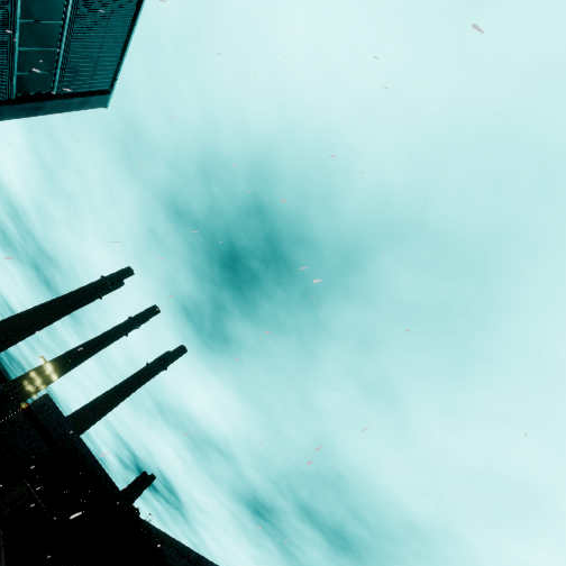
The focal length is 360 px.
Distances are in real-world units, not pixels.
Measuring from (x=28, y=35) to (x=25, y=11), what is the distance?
3.02 ft

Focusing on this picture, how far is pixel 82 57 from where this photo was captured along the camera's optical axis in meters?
14.6

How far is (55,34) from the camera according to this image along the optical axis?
13121 mm

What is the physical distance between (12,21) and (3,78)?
95.1 inches

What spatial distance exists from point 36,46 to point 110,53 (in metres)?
2.85

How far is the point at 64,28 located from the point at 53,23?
36 centimetres

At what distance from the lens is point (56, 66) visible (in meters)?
14.3

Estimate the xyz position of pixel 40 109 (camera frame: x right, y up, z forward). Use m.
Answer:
(-10.14, 7.21, 15.48)

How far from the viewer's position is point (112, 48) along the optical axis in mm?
15061

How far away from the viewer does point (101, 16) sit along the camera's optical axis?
43.9 feet

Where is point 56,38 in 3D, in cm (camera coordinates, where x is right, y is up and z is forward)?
(-809, 868, 1331)

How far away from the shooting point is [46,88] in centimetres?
1510

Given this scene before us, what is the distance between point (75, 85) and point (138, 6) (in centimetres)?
442

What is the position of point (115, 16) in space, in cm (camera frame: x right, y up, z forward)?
(-618, 977, 1371)

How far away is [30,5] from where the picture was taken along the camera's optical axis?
11.7m

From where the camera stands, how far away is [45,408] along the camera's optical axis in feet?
158

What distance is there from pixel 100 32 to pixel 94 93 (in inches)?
127

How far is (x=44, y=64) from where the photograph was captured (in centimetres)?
1400
